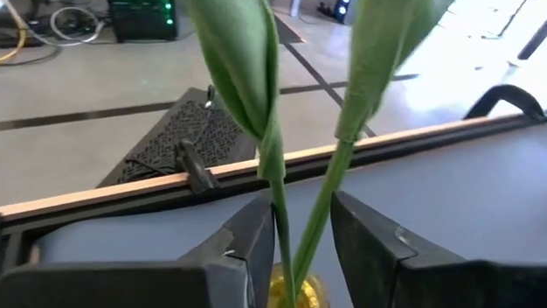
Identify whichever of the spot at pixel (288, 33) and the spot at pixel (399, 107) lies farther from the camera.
The spot at pixel (288, 33).
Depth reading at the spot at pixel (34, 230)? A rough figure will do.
236 millimeters.
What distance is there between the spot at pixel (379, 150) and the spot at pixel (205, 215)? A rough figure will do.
237 millimeters.
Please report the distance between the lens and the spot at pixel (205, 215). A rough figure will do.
281 millimeters.
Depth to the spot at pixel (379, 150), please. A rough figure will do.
374 millimeters.
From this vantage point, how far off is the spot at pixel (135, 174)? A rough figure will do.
613 millimeters.
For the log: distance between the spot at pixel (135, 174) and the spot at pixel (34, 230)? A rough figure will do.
390 millimeters.
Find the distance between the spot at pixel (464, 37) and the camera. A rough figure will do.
3639 millimeters.
